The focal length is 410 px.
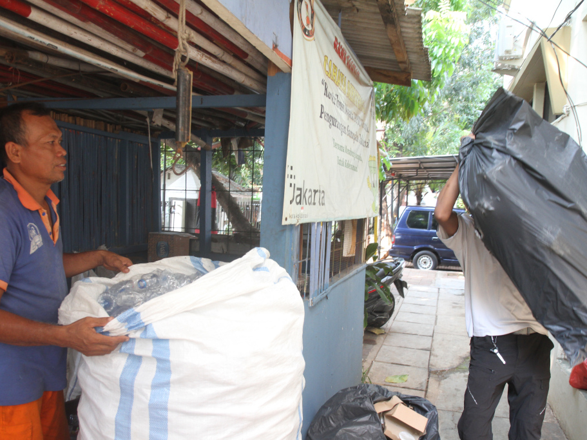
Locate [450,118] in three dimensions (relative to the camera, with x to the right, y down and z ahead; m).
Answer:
(6.04, -3.89, 15.98)

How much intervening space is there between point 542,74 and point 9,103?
6312mm

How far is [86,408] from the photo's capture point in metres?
1.27

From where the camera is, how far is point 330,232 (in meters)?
2.73

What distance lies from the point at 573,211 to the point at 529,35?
6.03 metres

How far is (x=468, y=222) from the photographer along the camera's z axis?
2.34 metres

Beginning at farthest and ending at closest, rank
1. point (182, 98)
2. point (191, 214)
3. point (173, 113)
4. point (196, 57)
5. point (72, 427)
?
point (191, 214)
point (173, 113)
point (72, 427)
point (196, 57)
point (182, 98)

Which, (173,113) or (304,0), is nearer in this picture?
(304,0)

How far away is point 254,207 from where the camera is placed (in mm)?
4629

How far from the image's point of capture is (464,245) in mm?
2335

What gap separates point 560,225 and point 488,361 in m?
0.89

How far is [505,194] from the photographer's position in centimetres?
182

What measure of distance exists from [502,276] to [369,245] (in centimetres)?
342

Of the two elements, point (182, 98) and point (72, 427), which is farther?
point (72, 427)

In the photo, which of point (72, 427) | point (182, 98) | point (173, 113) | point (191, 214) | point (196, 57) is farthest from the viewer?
point (191, 214)

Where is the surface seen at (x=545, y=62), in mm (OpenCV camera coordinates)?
(2825, -1763, 4677)

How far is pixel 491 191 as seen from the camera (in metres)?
1.85

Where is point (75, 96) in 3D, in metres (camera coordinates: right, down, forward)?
(-1.57, -0.88, 2.96)

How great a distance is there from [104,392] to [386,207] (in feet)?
44.6

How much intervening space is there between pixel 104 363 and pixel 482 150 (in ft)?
5.95

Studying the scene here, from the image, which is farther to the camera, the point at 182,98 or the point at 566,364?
the point at 566,364

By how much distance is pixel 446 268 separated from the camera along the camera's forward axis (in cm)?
1231

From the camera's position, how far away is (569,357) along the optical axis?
5.93ft
